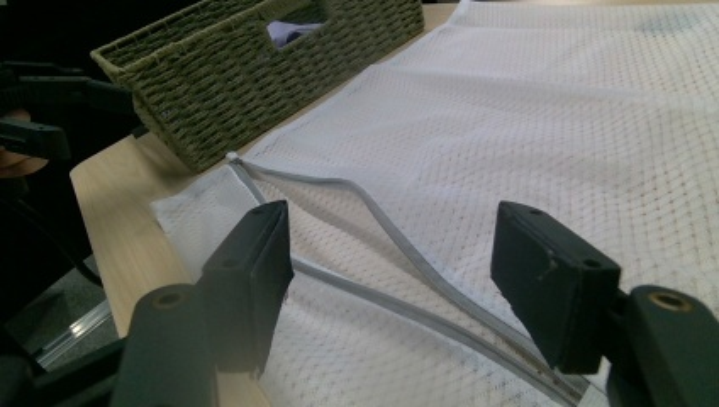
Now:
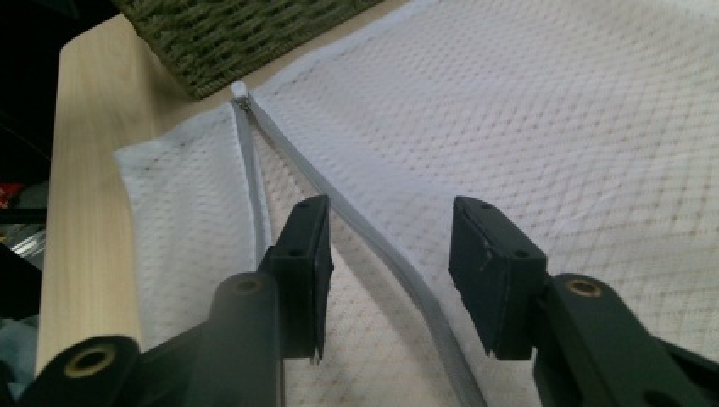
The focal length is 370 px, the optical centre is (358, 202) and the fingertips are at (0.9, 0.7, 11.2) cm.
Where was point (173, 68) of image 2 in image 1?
[183, 152]
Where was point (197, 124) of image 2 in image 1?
[205, 180]
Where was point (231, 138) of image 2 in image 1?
[235, 182]
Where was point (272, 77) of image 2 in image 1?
[251, 147]
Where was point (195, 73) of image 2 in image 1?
[198, 155]
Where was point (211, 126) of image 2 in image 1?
[216, 178]
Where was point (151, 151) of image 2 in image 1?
[175, 201]
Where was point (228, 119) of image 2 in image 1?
[228, 172]
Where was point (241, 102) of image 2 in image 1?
[235, 160]
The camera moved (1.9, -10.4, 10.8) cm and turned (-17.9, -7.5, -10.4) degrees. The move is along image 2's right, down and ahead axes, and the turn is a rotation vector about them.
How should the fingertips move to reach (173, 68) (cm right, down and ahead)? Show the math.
In image 1: (183, 152)
Lens distortion: small
Without the rotation = (183, 152) rotated by (17.9, 7.5, 10.4) degrees = (247, 2)
Disparity in x = 247 − 173 = 74 px
Pixels from centre = 247 − 358 = -111 px
Depth = (focal length × move right − pixels from centre × move ahead) / disparity = (370 × 1.9 − (-111) × 10.8) / 74 = (703 − (-1198.8)) / 74 = 1901.8 / 74 = 25.7 cm
Right of the camera ≈ -13.0 cm
Down from the camera ≈ -9.4 cm
Offset = (right, down, depth) − fingertips = (-13.0, -9.4, 25.7) − (0.9, 0.7, 11.2) = (-13.9, -10.1, 14.5) cm
Between the fingers? no
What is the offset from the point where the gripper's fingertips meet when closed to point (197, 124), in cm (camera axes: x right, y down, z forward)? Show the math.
In image 1: (205, 180)
Lens distortion: small
Without the rotation = (205, 180) rotated by (17.9, 7.5, 10.4) degrees = (267, 37)
Disparity in y = 37 − 124 = -87 px
Pixels from centre = 37 − 202 = -165 px
Depth = (focal length × move down − pixels from centre × move ahead) / disparity = (370 × (-10.4) − (-165) × 10.8) / (-87) = (-3848 − (-1782)) / (-87) = -2066 / (-87) = 23.7 cm
Right of the camera ≈ -10.5 cm
Down from the camera ≈ -5.1 cm
Offset = (right, down, depth) − fingertips = (-10.5, -5.1, 23.7) − (0.9, 0.7, 11.2) = (-11.4, -5.8, 12.5) cm
Between the fingers? no
